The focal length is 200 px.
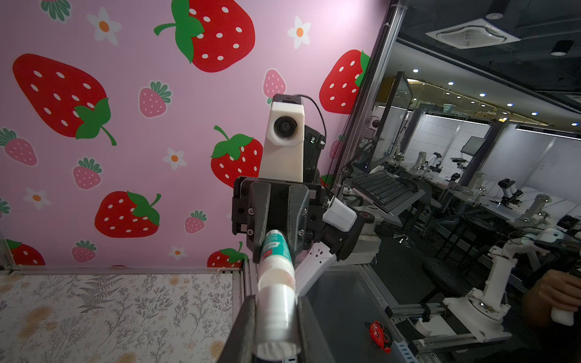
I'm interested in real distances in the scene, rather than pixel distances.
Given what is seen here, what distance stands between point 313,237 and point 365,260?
78.6 centimetres

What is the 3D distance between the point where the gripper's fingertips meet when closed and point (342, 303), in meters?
0.730

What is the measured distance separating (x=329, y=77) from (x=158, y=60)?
1.463 feet

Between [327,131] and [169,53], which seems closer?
[169,53]

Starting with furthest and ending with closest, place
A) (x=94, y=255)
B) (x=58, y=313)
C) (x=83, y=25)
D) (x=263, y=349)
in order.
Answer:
(x=94, y=255) > (x=58, y=313) > (x=83, y=25) > (x=263, y=349)

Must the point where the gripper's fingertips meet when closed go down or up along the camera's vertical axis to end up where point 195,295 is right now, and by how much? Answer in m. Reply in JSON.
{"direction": "down", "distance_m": 0.260}

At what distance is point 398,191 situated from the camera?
758 mm

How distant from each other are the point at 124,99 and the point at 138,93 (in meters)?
0.037

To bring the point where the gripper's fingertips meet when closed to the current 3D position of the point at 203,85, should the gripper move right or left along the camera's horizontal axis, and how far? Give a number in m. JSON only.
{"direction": "left", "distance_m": 0.208}

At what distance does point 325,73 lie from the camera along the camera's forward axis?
1.894 ft

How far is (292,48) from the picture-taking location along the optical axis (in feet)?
1.753

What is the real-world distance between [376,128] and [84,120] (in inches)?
31.70

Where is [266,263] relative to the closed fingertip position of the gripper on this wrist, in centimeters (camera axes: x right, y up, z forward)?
(-1.0, 1.1, 1.7)

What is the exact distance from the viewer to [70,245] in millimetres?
634

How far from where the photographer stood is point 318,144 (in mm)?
296

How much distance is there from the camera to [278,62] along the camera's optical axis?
54.1 centimetres

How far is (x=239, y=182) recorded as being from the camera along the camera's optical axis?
0.767ft

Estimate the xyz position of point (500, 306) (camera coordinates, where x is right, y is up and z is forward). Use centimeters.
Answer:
(74.9, -38.1, 69.8)

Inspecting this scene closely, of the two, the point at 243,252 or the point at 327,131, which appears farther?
the point at 243,252

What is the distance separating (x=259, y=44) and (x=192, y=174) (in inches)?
15.06

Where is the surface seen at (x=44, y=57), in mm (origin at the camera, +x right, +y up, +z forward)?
(-527, 271, 448)

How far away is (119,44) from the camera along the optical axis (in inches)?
18.20

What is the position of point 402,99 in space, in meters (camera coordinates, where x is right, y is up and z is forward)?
(0.328, 0.231, 0.562)

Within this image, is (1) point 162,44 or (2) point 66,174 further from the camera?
(2) point 66,174

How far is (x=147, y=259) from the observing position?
0.710 metres

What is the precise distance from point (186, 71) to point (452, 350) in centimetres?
110.4

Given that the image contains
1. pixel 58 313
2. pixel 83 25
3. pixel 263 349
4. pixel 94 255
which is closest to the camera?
pixel 263 349
